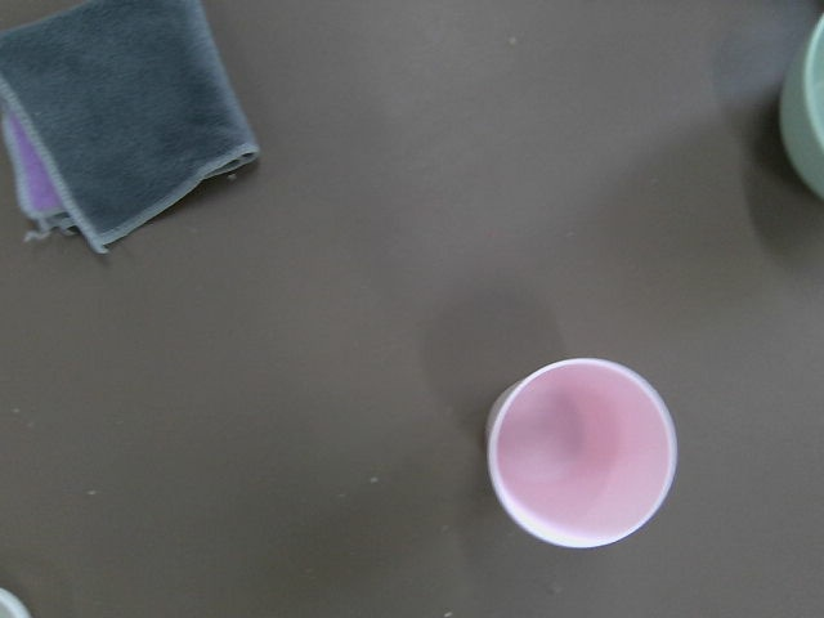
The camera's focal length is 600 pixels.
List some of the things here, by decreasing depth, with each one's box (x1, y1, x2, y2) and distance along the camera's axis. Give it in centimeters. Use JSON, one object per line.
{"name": "gray cloth", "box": [0, 0, 259, 252], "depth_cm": 33.1}
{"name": "pink cup", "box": [488, 359, 677, 547], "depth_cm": 32.0}

